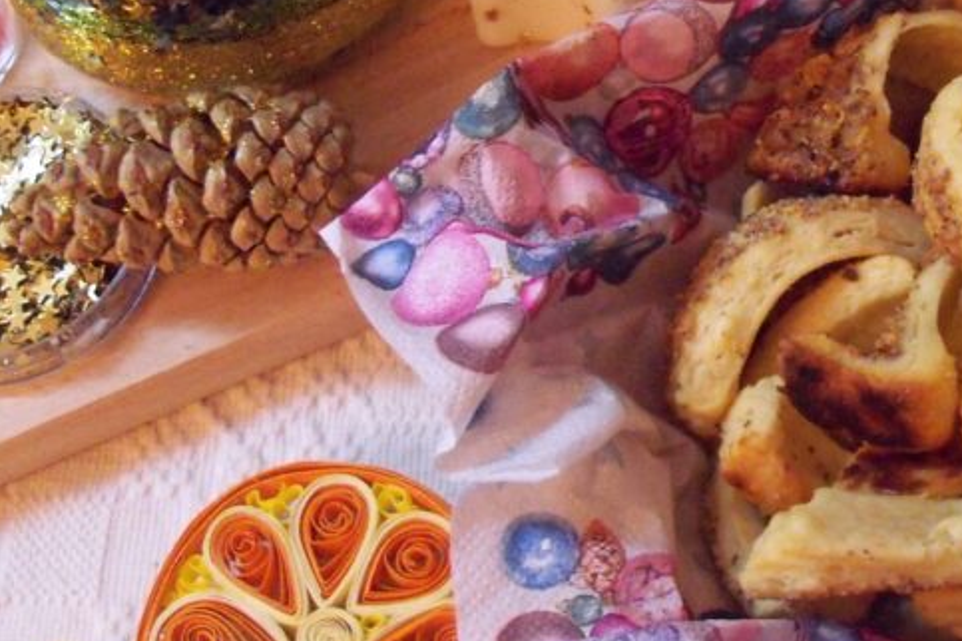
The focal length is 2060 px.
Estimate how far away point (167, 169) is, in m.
0.372
